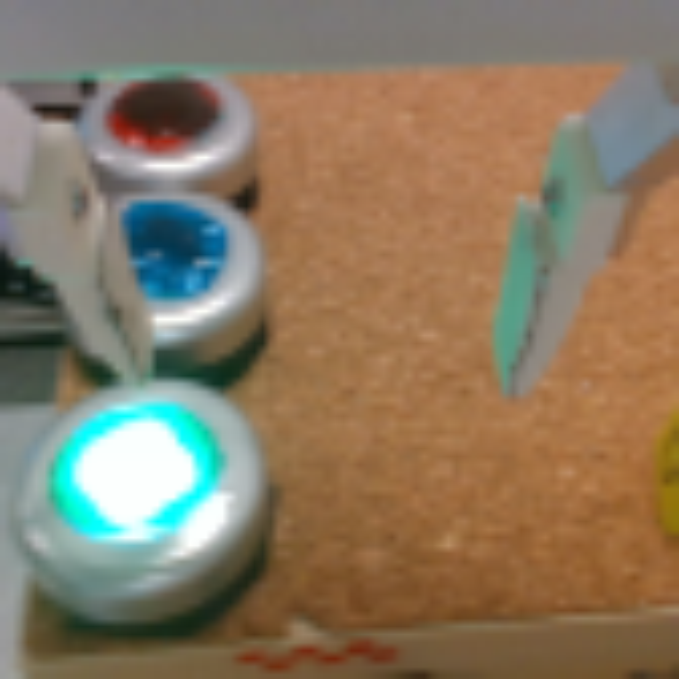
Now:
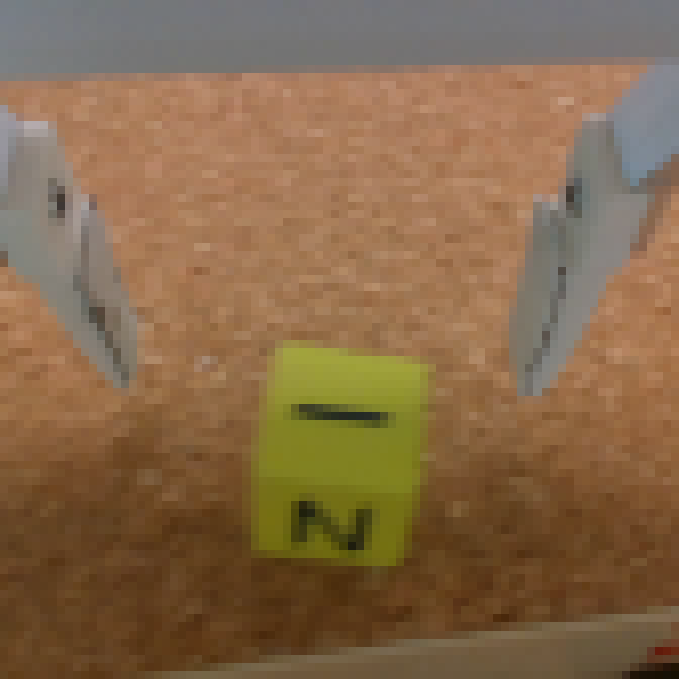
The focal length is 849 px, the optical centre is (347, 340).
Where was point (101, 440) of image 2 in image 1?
[527, 443]
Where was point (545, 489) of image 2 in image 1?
out of view
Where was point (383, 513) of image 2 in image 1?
out of view
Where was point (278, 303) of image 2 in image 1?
[629, 340]
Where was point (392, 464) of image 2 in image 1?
out of view
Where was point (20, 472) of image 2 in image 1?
[477, 464]
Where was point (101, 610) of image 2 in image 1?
[564, 565]
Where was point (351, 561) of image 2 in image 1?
out of view
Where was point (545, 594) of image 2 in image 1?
out of view
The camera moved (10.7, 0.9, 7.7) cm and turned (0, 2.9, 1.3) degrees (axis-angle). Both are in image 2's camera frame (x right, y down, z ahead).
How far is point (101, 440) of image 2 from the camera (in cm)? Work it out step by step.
Same point in image 1: (527, 443)
Lens distortion: small
Corrected for the turn = (527, 443) rotated by (0, -2.9, -1.3) degrees = (485, 438)
Disparity in x = 485 - 101 = 384 px
Pixels from centre = 485 - 347 = 138 px
Depth = (focal length * move right - pixels from centre * move ahead) / disparity = (849 * 10.7 - 138 * 7.7) / 384 = (9084.3 - 1062.6) / 384 = 8021.7 / 384 = 20.9 cm
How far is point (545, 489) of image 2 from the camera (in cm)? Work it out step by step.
Same point in image 1: out of view, so can't triangulate
Depth by eye ≈ 20.8 cm
